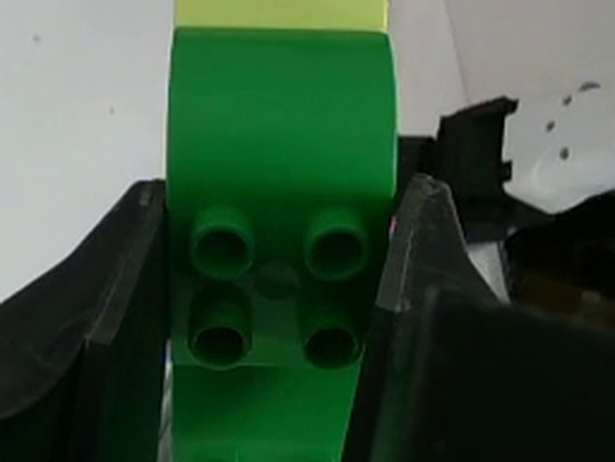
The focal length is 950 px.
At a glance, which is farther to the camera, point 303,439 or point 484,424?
point 303,439

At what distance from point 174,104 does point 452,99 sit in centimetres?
84.8

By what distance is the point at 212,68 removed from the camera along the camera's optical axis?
0.13 metres

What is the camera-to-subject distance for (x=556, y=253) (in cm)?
112.0

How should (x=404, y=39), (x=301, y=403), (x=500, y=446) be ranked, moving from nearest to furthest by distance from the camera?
(x=500, y=446) → (x=301, y=403) → (x=404, y=39)

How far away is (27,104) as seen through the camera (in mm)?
386

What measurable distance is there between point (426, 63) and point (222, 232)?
2.484ft

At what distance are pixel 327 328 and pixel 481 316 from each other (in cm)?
9.6

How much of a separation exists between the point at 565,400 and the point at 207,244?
97 mm

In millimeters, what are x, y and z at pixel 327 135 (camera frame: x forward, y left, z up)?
(131, -3, 13)

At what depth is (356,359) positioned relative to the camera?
139mm

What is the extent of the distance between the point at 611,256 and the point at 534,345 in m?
1.11

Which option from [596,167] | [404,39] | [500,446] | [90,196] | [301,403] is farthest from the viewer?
[404,39]

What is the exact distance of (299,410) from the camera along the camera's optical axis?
0.15 m

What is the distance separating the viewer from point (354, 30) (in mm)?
140

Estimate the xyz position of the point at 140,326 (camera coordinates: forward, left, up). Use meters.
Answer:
(0.109, 0.019, -0.011)

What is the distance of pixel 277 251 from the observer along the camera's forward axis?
0.14m

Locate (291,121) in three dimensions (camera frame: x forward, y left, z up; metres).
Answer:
(0.130, 0.002, 0.015)

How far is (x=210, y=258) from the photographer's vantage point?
13.2 centimetres

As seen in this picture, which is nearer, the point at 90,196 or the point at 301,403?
the point at 301,403

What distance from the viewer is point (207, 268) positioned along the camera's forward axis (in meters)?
0.13
